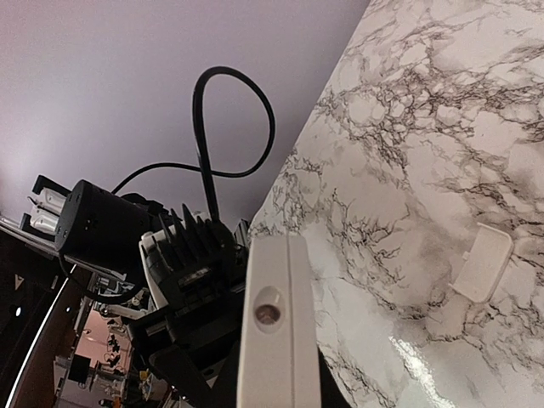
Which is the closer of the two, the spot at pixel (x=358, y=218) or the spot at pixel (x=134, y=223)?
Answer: spot at pixel (x=134, y=223)
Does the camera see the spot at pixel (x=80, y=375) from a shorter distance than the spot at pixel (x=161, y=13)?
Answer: no
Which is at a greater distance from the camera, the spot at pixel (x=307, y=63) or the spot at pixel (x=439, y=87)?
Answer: spot at pixel (x=307, y=63)
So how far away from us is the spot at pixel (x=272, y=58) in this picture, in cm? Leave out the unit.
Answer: 63.1
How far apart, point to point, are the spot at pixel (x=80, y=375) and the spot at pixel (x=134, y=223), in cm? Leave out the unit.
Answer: 360.4
